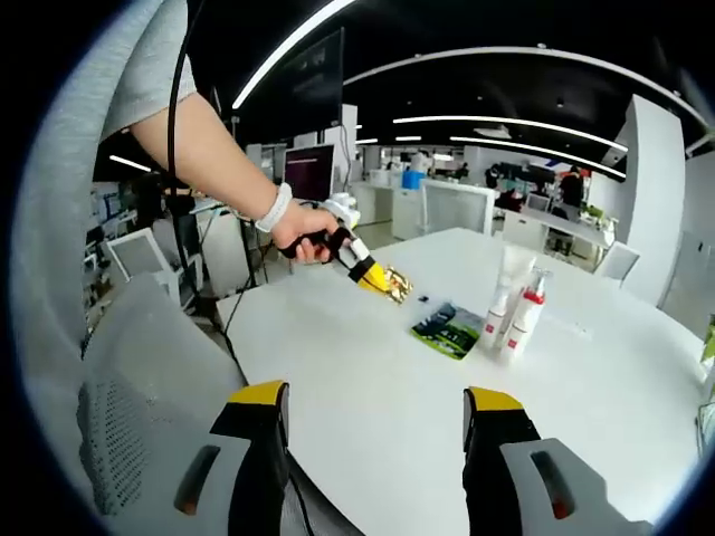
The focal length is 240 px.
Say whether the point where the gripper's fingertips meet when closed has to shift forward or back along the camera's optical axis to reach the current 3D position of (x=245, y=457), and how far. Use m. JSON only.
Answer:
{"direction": "back", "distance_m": 0.079}

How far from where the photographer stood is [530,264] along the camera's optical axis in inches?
12.08

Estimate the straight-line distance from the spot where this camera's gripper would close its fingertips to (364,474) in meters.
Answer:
0.171

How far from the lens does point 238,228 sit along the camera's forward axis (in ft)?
5.188

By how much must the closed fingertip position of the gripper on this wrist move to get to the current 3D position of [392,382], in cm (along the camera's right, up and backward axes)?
(1.8, -9.4, -19.2)

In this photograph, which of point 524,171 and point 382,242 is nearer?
point 382,242

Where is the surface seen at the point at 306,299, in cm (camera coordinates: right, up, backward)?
(-14.8, -4.5, -51.8)

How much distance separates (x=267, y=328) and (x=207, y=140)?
346 millimetres

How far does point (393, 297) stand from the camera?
0.386 metres

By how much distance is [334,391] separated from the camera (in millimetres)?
303

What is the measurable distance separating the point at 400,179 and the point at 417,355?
3101mm

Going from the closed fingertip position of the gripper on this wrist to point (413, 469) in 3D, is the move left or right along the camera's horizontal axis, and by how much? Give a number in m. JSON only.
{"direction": "right", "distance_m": 0.035}

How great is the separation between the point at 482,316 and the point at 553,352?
0.180 meters

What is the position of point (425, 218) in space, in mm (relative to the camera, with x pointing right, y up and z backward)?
(318, 372, -1372)

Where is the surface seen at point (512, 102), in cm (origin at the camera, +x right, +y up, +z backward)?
(236.5, 301.2, -260.8)

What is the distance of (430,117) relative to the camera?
13.976 ft

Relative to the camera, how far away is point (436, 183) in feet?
3.878

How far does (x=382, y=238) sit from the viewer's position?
10.821ft

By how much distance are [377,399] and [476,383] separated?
15.2cm

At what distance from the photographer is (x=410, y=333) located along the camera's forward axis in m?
0.422

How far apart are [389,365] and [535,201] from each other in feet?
13.298

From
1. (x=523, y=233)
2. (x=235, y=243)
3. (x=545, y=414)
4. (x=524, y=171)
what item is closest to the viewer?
(x=545, y=414)

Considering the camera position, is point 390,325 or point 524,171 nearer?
point 390,325

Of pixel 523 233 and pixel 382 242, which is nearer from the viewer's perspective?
pixel 523 233

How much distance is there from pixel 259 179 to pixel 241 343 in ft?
0.948

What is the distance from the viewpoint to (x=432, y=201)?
128.4 centimetres

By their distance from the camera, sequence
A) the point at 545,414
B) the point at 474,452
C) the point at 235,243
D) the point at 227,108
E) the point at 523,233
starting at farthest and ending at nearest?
1. the point at 227,108
2. the point at 523,233
3. the point at 235,243
4. the point at 545,414
5. the point at 474,452
